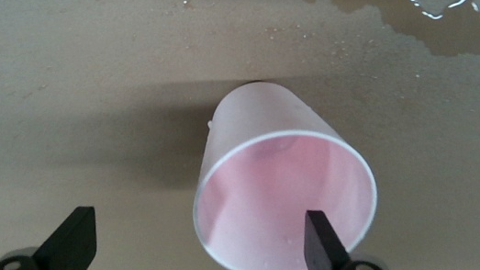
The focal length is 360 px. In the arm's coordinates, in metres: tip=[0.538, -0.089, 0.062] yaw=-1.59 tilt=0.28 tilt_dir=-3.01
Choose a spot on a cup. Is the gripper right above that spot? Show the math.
Cup: pixel (250, 205)
Spot straight below the gripper: (200, 229)
Error right in the image ≈ 0.026 m
Error up in the image ≈ -0.011 m (measured in the arm's xy plane; from this camera angle, the point appears above the landing spot)
Image right, in the arm's axes = (cos(yaw), sin(yaw)) = (cos(-1.59), sin(-1.59)) = (-0.019, -1.000)
Image up, in the arm's axes = (-sin(yaw), cos(yaw)) = (1.000, -0.019)
Move = error right × image right + error up × image up = 0.026 × (-0.019, -1.000) + (-0.011) × (1.000, -0.019) = (-0.011, -0.026) m
Goal = tip + move = (0.538, -0.089) + (-0.011, -0.026) = (0.527, -0.115) m
Distance to move = √((-0.011)² + (-0.026)²) = 0.028 m
Lined up (within 0.02 m)? 0.028 ≥ 0.02, so no
